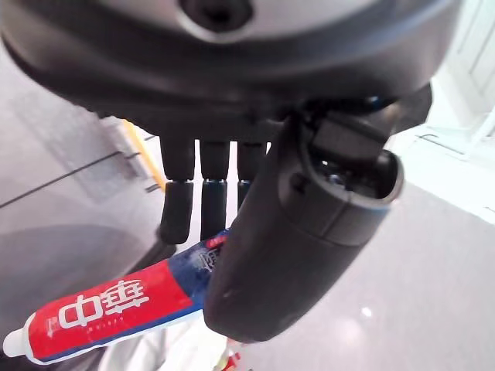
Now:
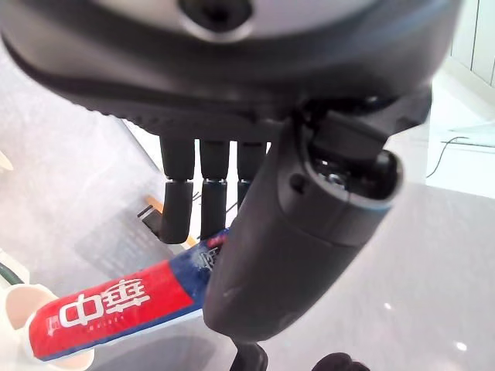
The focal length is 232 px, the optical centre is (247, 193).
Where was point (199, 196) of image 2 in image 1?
moved
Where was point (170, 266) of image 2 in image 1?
on the gripper
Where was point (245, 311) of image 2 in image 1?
on the gripper
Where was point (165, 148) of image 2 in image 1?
on the gripper
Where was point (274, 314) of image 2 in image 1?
on the gripper
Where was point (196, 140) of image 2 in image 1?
on the gripper
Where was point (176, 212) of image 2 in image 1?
on the gripper
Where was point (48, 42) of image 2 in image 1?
on the gripper
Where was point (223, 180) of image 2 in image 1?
on the gripper
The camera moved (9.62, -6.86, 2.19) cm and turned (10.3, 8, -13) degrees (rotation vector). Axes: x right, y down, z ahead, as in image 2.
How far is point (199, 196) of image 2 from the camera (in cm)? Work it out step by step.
Same point in image 1: it moved, so can't triangulate
Estimated depth: about 5.5 cm
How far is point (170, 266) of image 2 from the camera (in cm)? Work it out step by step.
Same point in image 1: it moves with the camera, so can't triangulate
Estimated depth: about 6.2 cm
